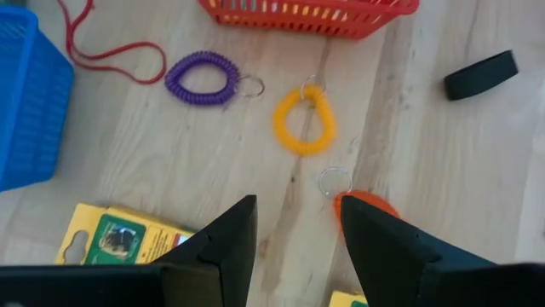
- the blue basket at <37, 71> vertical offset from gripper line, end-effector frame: 47 mm up
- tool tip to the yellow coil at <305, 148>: 109 mm
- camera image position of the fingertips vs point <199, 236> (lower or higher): higher
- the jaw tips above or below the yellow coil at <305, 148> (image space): below
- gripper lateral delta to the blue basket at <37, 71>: 158 mm to the left
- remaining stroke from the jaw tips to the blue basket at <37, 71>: 80 mm
